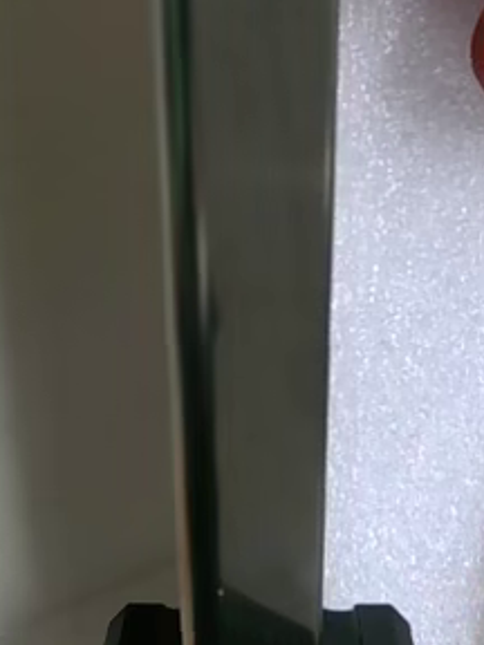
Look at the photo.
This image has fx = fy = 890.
Query: Compare the depth of the surface at 146,213 and the surface at 97,641; which is closer to the camera?
Result: the surface at 146,213
Query: How far is the surface at 153,457 located from the surface at 422,375? Report lengths in cm. No need to be exact.
Result: approx. 5 cm
Query: what is distance of the surface at 377,173 to the camera
Report lengths in cm. No need to be exact.
Result: approx. 13 cm
Query: From the camera, how far is the surface at 128,487? Report lengths in cm. No need to be exact.
Result: approx. 13 cm
Query: Work out how far the surface at 97,641 is from the surface at 110,457. Report lengths in cm. No need to be exact.
Result: approx. 3 cm
Query: The surface at 153,457 and the surface at 422,375: how much farther off is the second one? Report lengths in cm. No need to be exact.
Result: approx. 3 cm
Query: the depth at the surface at 110,457? Report lengths in cm. No need to be exact.
Result: approx. 12 cm
